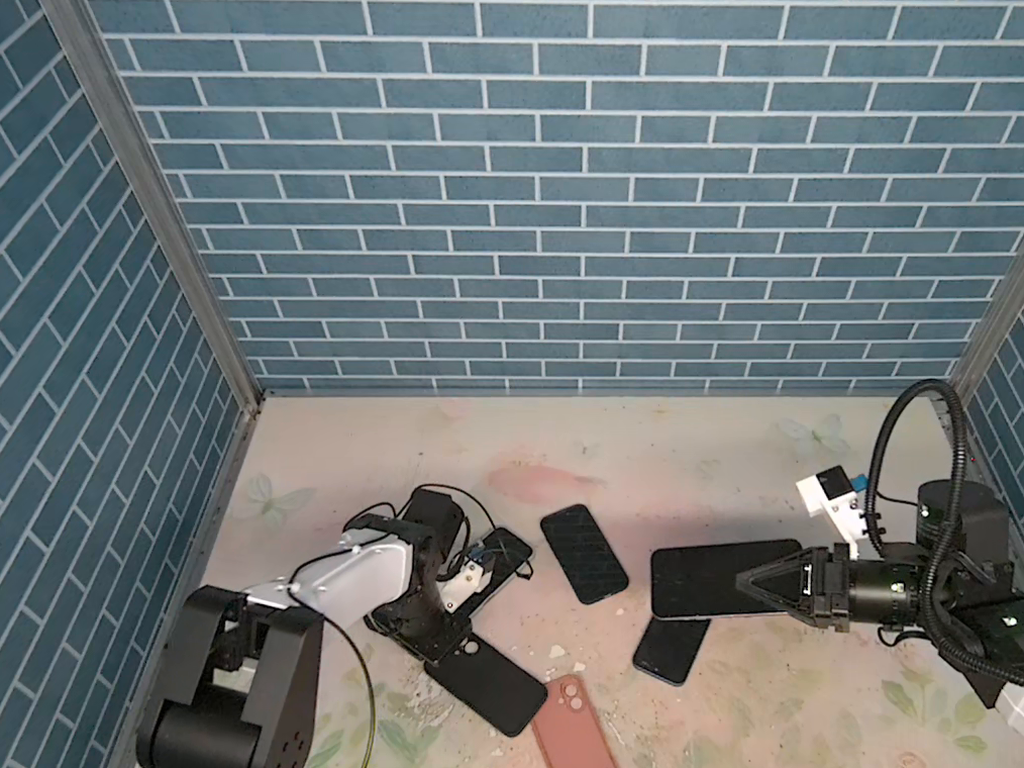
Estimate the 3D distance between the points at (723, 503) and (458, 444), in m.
0.419
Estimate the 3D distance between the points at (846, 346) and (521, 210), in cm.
56.5
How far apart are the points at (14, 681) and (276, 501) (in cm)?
40.9
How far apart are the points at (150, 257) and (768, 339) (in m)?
0.901
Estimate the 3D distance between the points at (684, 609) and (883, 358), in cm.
71.9
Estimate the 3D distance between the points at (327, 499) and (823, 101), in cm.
85.1
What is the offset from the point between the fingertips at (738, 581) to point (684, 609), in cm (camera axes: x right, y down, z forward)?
-5.1, 2.8, 0.7
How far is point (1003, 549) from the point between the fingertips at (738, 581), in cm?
22.3
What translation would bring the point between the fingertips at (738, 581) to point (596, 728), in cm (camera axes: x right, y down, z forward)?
-13.1, 20.3, 17.7
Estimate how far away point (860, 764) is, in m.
0.860
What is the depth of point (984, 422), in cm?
121.9
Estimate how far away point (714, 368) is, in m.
1.232
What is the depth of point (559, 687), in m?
0.912
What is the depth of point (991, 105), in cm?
90.7
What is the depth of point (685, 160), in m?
0.957
